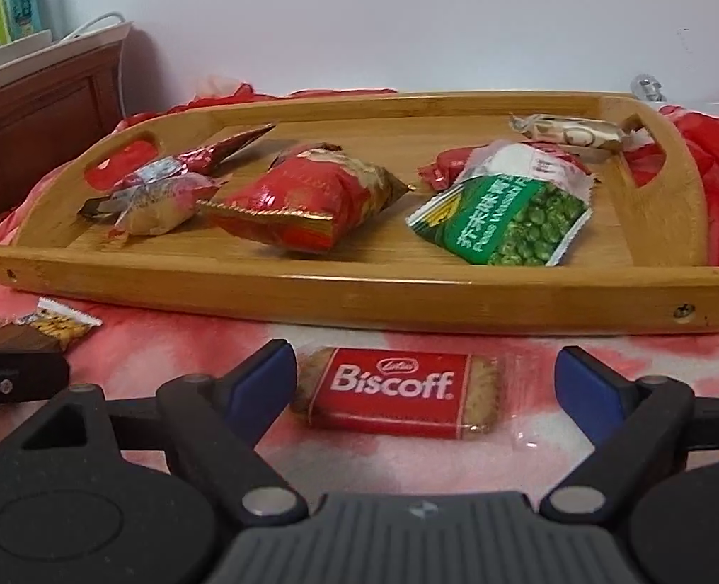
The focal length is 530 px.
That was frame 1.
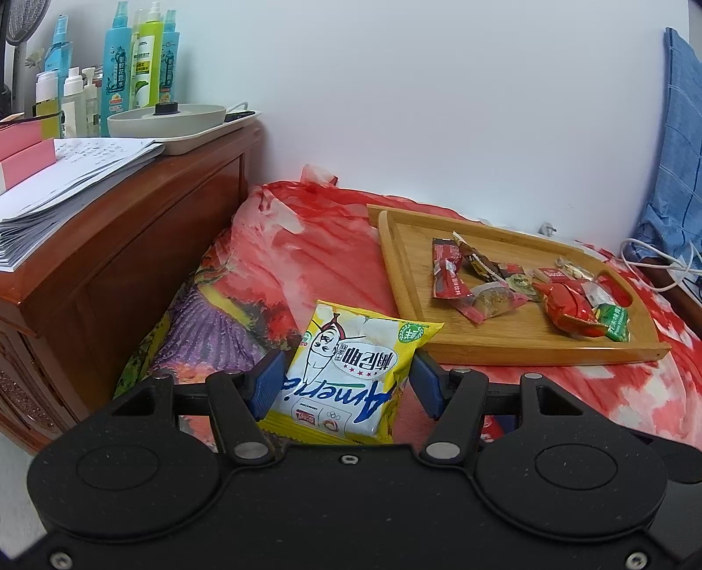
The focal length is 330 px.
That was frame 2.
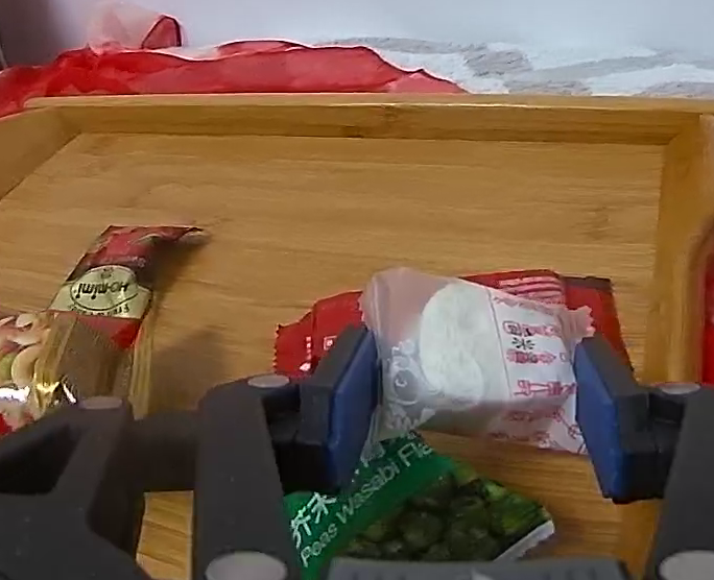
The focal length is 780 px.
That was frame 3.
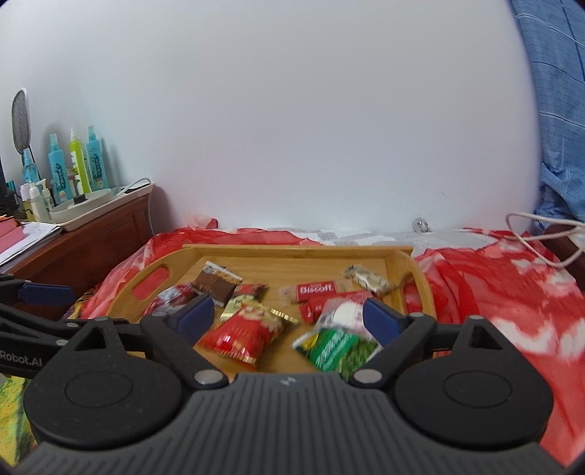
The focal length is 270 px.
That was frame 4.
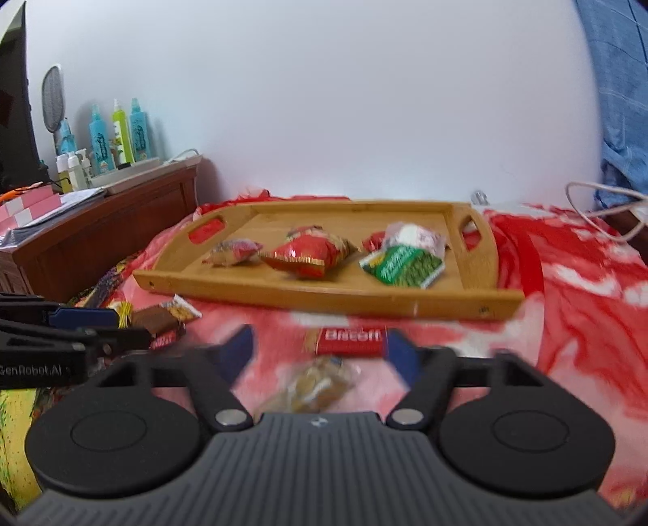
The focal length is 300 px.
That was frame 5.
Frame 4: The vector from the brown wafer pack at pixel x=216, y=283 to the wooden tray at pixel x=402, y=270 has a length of 22.7cm.
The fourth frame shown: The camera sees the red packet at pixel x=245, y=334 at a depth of 21.2cm.
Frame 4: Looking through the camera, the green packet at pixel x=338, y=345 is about 20.4cm away.
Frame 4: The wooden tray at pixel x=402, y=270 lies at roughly 30.6cm from the camera.
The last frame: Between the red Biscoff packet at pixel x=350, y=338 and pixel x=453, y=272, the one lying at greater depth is pixel x=453, y=272.
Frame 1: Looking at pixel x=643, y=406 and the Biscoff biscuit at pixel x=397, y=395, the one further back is the Biscoff biscuit at pixel x=397, y=395.
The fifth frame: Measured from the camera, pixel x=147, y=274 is 28.2cm away.
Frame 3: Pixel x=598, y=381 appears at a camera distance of 11.1cm.
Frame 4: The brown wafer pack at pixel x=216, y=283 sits 32.5cm from the camera.
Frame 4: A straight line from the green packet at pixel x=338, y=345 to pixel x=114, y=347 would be 17.8cm long.
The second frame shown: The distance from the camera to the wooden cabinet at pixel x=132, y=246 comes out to 20.7cm.
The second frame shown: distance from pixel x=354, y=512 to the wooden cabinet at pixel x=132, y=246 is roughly 23.9cm
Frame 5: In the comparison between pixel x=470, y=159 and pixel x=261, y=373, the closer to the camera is pixel x=261, y=373.
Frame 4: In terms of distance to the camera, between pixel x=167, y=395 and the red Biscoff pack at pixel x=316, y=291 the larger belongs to the red Biscoff pack at pixel x=316, y=291.
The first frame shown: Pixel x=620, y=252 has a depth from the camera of 19.6cm.
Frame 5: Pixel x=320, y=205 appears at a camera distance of 45.5cm.
